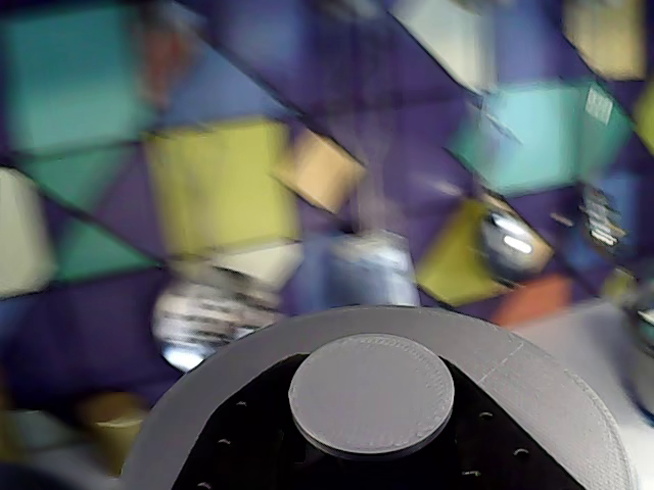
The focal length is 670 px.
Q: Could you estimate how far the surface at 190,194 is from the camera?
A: Around 11.9 inches.
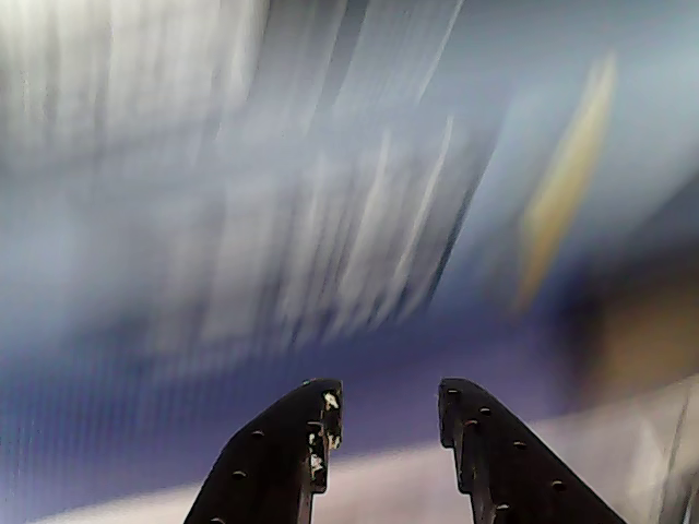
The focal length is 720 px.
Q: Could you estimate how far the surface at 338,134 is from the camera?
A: Around 7.7 inches.
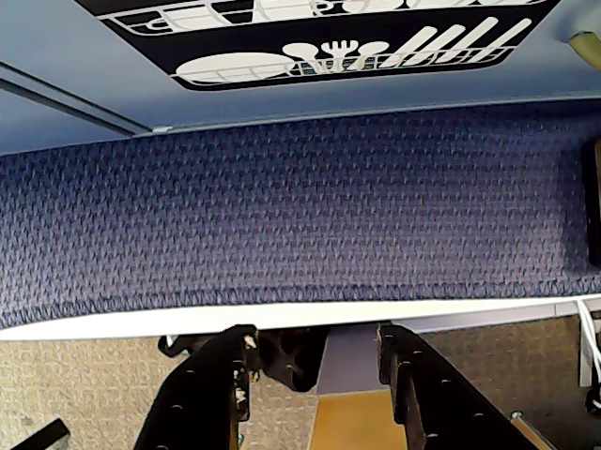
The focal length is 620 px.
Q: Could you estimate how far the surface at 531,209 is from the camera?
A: Around 13.2 inches.
